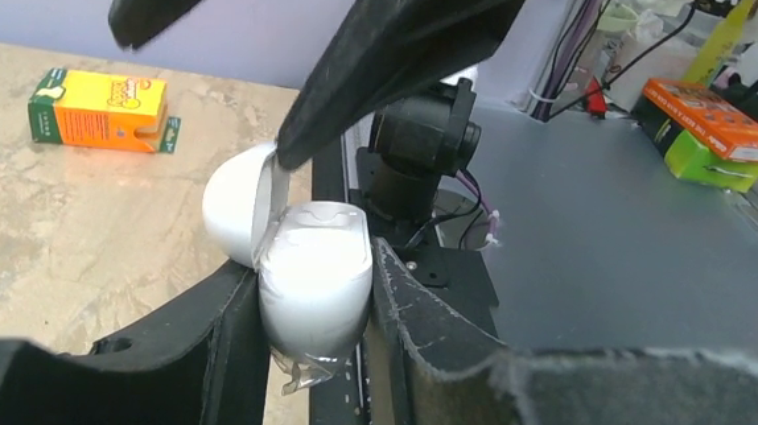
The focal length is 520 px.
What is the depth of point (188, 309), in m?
0.091
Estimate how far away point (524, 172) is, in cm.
62.9
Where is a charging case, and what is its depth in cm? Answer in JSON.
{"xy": [309, 254], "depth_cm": 10.7}
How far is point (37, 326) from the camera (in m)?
0.348
